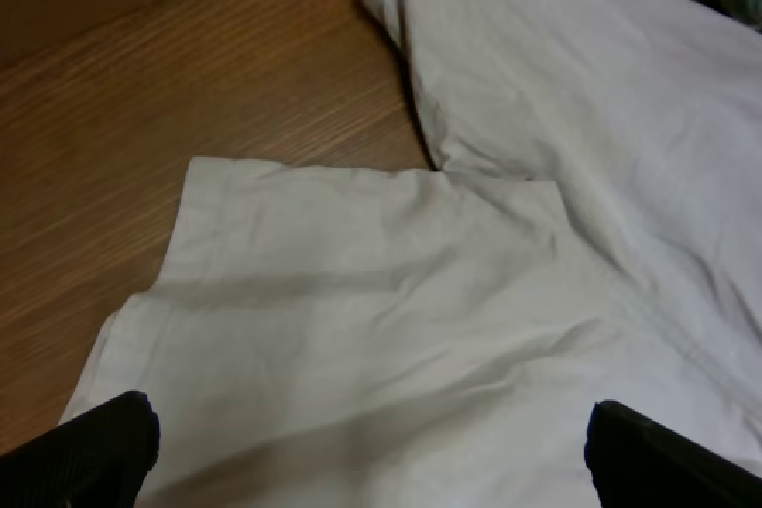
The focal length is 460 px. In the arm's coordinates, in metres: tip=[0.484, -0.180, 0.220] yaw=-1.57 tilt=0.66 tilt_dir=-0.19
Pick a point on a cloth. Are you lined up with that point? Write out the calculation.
Cloth: at (385, 330)
Spot straight below the gripper: (321, 365)
Error right in the image ≈ 0.044 m
Error up in the image ≈ 0.025 m
Image right, in the arm's axes = (cos(yaw), sin(yaw)) = (cos(-1.57), sin(-1.57)) = (0.001, -1.000)
Image up, in the arm's axes = (-sin(yaw), cos(yaw)) = (1.000, 0.001)
Move = error right × image right + error up × image up = 0.044 × (0.001, -1.000) + 0.025 × (1.000, 0.001) = (0.025, -0.044) m
Goal = tip + move = (0.484, -0.180) + (0.025, -0.044) = (0.509, -0.224) m
Distance to move = √(0.025² + (-0.044)²) = 0.051 m
Lined up (within 0.02 m)? 0.051 ≥ 0.02, so no
